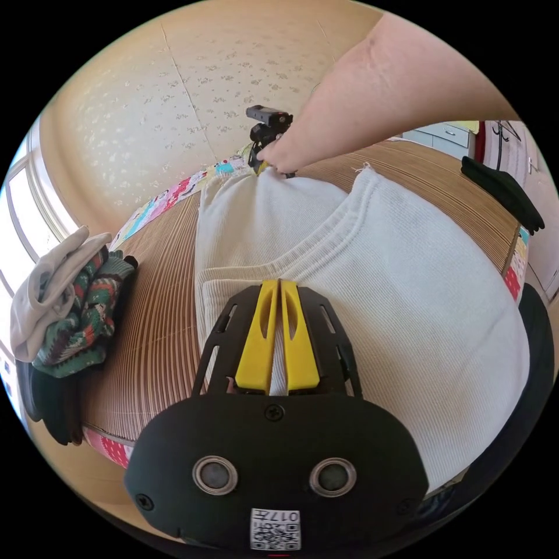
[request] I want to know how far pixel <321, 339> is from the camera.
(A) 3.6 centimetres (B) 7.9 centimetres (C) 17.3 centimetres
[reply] B
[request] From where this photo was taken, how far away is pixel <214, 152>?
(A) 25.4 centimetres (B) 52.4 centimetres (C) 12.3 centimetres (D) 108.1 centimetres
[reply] D
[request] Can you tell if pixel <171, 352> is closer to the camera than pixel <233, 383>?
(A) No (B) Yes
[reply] A
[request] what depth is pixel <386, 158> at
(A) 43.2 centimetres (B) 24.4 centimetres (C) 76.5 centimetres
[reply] A
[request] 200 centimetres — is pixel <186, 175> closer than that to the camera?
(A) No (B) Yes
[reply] B
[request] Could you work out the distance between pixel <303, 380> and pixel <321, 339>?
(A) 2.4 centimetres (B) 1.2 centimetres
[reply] A
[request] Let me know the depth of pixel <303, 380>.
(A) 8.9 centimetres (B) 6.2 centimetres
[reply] B
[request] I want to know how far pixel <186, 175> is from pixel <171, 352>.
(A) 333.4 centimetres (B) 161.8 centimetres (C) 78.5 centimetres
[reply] B
